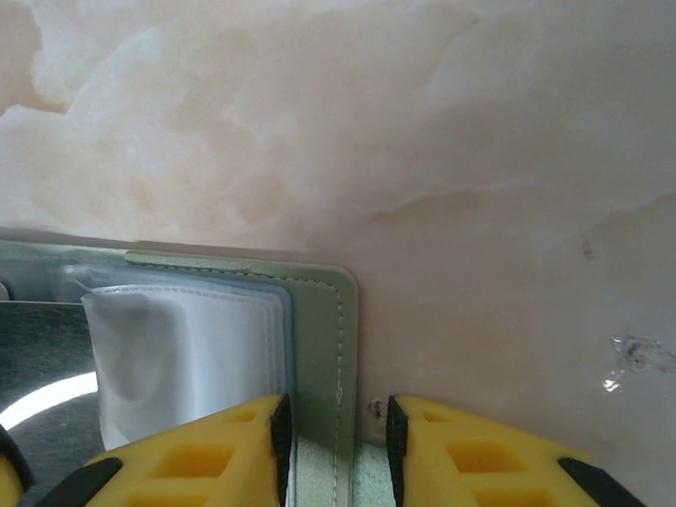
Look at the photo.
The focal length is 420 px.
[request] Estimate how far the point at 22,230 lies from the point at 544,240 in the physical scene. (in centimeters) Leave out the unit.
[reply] 13.0
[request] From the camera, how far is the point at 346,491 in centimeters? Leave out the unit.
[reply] 9.9
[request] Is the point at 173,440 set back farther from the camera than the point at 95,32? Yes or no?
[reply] No.
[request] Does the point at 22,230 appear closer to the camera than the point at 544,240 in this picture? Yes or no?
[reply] No.
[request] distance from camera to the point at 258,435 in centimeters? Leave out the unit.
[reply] 7.2
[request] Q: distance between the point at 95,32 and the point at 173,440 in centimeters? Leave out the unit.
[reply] 8.9
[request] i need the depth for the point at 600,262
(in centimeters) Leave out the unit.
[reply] 7.4
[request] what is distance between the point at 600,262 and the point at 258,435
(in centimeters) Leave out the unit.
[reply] 6.8
